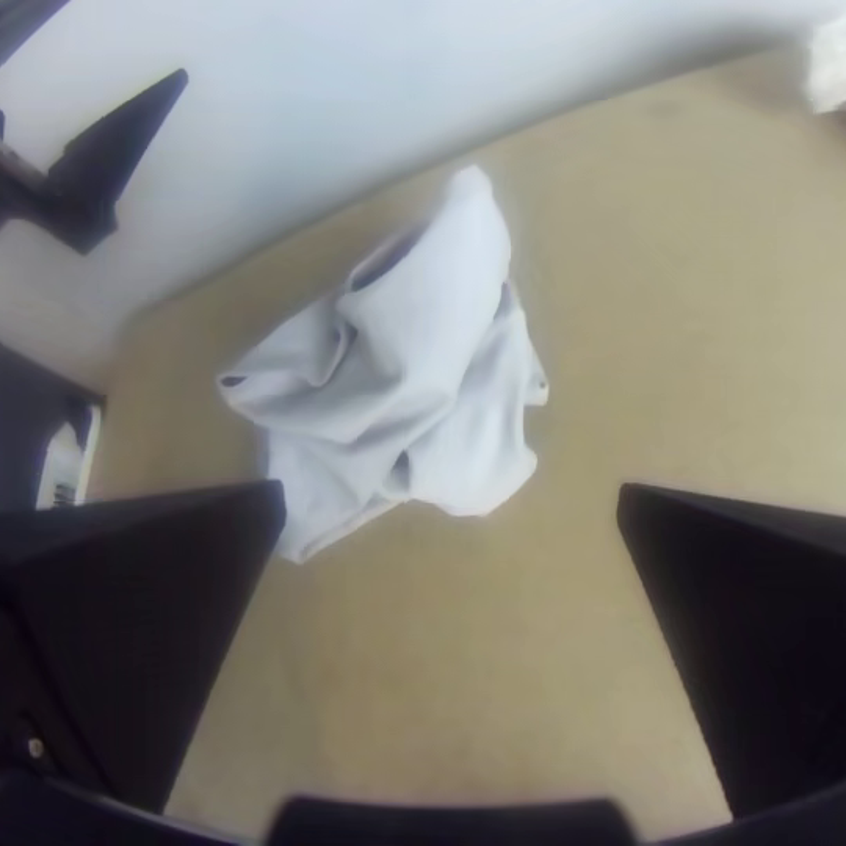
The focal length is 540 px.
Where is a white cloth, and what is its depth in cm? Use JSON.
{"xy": [389, 383], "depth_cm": 29.3}
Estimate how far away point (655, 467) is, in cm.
28.7
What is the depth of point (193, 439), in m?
0.568
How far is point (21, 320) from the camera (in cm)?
107.8
